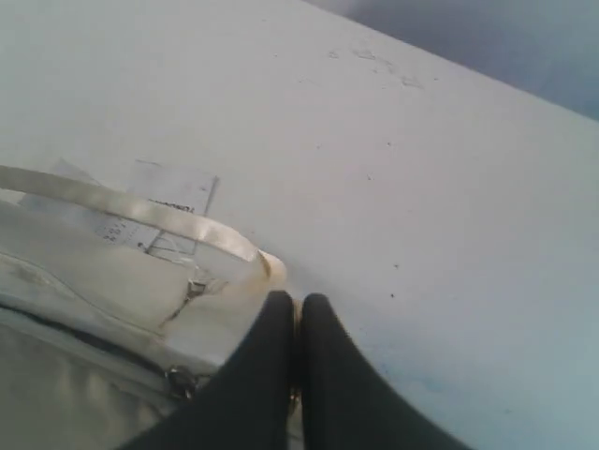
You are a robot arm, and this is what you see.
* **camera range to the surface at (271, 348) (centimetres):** 9
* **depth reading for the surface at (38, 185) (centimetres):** 37
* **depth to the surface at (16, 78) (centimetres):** 41
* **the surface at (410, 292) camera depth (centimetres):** 35
